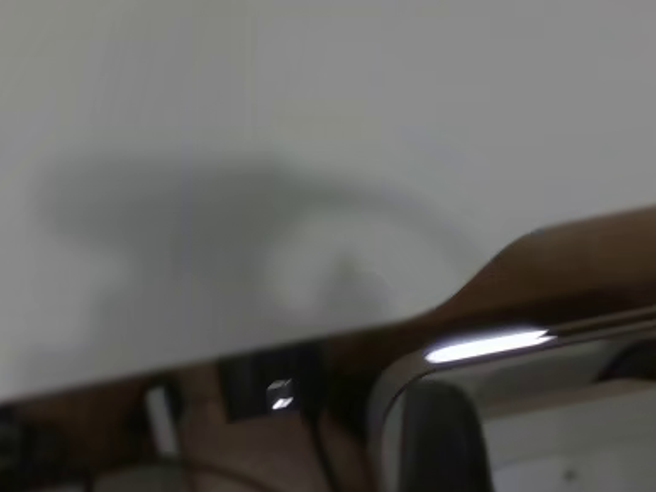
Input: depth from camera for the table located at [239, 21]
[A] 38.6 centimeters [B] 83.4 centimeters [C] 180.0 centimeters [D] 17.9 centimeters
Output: A
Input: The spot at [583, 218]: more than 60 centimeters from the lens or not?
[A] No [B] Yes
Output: A
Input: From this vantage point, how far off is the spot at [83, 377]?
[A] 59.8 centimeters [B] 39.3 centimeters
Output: B
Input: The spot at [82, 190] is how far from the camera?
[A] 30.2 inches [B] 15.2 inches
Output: B
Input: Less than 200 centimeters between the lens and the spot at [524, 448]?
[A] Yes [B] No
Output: A
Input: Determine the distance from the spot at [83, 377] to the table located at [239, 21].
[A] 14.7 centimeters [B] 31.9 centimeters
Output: A
